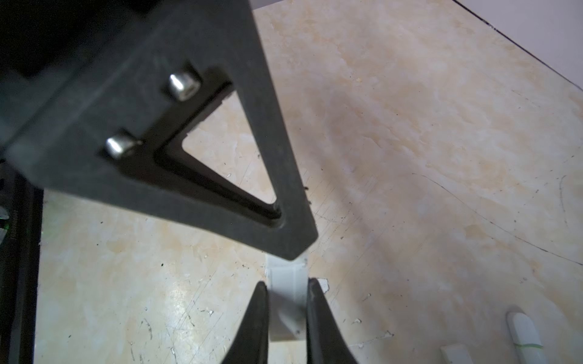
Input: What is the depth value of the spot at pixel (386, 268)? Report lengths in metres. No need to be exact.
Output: 0.20
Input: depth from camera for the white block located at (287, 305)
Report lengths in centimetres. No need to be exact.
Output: 9
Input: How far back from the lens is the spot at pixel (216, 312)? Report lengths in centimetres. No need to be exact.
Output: 19
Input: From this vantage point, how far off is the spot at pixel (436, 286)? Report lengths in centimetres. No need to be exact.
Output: 19
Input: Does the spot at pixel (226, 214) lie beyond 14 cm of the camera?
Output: No.
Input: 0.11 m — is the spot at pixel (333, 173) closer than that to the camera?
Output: No.
